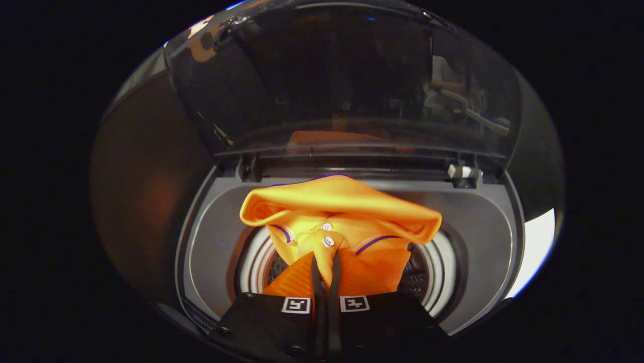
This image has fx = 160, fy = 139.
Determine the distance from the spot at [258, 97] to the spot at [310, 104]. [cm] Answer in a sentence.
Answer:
Going straight from the spot at [258, 97] to the spot at [310, 104] covers 6.8 cm.
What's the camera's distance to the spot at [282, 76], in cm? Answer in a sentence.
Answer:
Measured from the camera, the spot at [282, 76] is 13.5 cm away.
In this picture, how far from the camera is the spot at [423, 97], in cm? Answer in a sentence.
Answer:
From where the picture was taken, the spot at [423, 97] is about 12.7 cm away.
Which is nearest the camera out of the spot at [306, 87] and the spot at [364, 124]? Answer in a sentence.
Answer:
Comparing how far the spot at [306, 87] and the spot at [364, 124] are from the camera, the nearer is the spot at [306, 87].
